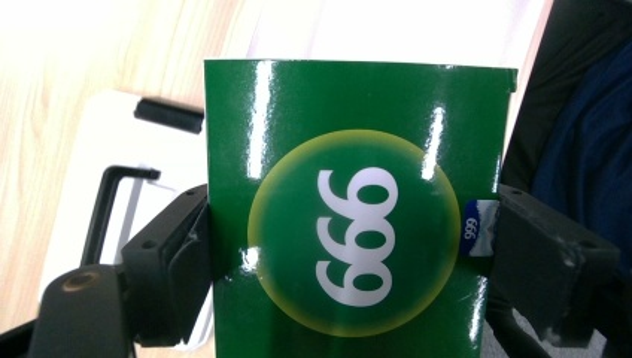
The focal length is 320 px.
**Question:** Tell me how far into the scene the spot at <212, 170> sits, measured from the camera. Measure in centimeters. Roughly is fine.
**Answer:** 8

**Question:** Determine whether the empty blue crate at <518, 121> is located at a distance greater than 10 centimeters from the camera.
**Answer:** Not visible

